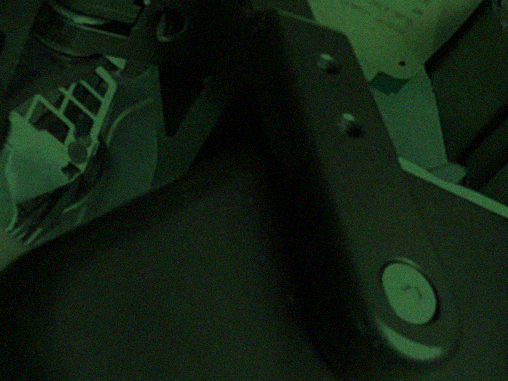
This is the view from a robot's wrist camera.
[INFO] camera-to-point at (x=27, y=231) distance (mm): 319
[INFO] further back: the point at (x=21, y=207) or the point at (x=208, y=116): point at (x=21, y=207)
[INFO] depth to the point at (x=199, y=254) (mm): 70
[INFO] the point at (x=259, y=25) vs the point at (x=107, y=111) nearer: point at (x=259, y=25)
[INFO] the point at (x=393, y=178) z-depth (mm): 79
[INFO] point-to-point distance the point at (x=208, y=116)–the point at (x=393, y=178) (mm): 33
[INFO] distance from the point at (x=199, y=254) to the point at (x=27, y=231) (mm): 266
